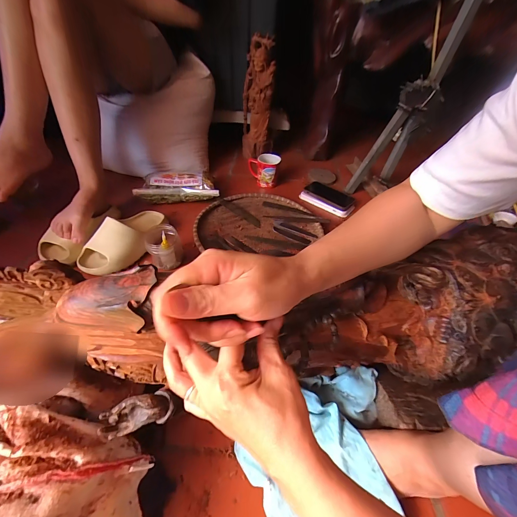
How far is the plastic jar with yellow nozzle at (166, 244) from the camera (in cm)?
60.6
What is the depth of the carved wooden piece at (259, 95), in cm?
92.4
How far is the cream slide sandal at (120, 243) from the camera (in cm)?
62.8
